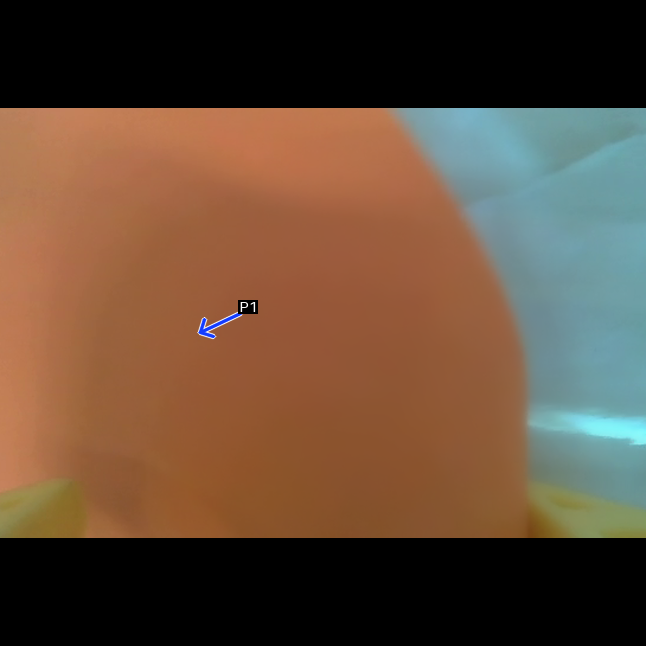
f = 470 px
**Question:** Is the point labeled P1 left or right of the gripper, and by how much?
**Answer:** Left: 0.018 metres

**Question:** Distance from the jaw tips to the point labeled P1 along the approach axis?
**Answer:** 0.019 metres

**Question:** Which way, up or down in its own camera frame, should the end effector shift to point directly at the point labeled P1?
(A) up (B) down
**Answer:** A

